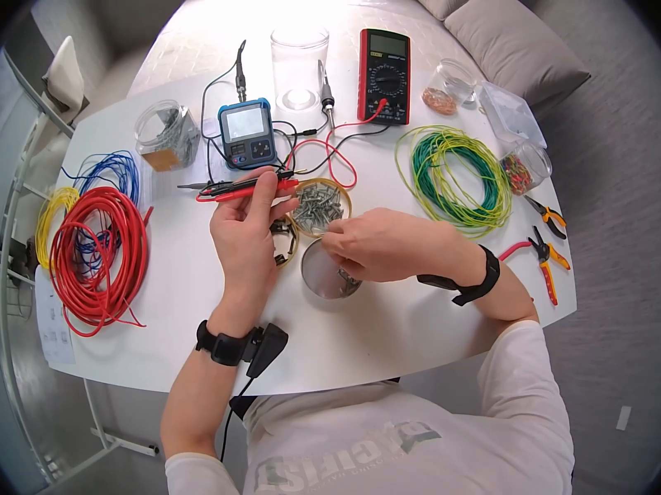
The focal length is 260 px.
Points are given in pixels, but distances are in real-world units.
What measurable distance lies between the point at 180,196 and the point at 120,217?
10.5cm

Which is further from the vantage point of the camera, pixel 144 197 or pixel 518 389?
pixel 144 197

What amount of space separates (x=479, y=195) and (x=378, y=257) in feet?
0.96

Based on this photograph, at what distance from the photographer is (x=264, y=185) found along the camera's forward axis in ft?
0.77

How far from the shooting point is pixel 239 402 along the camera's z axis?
428 mm

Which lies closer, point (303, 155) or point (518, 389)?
point (518, 389)

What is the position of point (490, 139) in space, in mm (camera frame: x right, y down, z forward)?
(348, -241, 442)

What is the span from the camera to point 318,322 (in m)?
0.32

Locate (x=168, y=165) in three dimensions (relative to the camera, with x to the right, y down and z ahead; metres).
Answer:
(-0.262, -0.136, 0.339)

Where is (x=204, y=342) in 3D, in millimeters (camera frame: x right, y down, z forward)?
(-130, 97, 228)

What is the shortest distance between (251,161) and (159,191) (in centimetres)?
16.5

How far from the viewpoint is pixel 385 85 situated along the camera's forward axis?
355mm

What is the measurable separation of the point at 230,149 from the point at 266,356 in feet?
0.92

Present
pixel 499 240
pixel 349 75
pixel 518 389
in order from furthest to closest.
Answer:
pixel 349 75
pixel 499 240
pixel 518 389

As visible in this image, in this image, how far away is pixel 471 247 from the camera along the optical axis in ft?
0.78

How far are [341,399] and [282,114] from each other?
1.587 ft

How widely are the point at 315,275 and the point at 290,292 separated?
0.129 feet

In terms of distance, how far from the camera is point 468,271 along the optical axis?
227 millimetres

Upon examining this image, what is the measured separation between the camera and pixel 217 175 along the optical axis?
353 mm

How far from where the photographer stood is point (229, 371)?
24.8cm

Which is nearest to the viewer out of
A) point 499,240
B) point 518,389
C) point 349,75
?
point 518,389

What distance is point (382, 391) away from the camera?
13.75 inches
